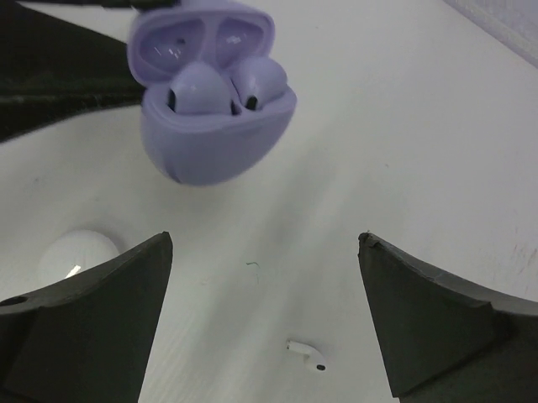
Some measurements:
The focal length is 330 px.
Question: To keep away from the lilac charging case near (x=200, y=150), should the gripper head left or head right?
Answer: right

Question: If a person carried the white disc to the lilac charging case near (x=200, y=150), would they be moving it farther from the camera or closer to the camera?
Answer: closer

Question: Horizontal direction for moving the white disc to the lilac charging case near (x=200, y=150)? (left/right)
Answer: right

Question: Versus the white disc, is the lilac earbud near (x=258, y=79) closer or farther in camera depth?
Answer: closer

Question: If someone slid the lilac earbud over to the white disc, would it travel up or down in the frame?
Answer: down

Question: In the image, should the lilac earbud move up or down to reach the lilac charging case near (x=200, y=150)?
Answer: down

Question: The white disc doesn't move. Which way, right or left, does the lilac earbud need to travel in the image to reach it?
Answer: left

